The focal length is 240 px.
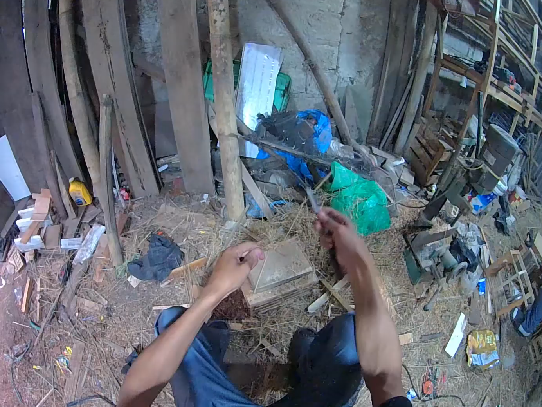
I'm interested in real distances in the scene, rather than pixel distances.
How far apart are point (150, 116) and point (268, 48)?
32.00 inches

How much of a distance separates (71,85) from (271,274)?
1.241 metres

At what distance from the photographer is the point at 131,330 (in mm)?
754

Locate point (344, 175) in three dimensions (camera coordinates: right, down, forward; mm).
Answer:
(339, -126, 1072)

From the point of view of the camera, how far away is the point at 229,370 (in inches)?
29.12

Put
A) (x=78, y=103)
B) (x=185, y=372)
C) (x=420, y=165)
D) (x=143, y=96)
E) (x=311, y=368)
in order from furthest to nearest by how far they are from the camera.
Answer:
(x=420, y=165)
(x=143, y=96)
(x=78, y=103)
(x=311, y=368)
(x=185, y=372)

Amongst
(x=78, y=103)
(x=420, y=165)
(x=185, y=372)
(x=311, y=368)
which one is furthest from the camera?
(x=420, y=165)

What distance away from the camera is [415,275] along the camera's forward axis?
0.914 m

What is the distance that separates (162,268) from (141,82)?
3.519 feet

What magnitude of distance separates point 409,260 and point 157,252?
1116mm

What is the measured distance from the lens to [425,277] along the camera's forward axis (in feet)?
3.028

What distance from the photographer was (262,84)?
4.069 feet

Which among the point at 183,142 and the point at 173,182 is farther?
the point at 173,182

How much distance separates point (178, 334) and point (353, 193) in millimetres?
961

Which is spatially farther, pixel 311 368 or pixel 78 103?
pixel 78 103

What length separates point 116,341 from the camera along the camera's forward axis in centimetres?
70.1

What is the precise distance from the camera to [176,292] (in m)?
0.893

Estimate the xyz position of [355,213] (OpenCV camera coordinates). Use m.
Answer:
(0.379, 0.046, 1.035)

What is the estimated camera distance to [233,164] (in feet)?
3.253

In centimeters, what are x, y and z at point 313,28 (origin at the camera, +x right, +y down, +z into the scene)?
(28.0, -103.8, 115.3)

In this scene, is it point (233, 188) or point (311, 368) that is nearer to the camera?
point (311, 368)

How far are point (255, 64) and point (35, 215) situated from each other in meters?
1.550

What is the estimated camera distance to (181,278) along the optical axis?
0.931 m
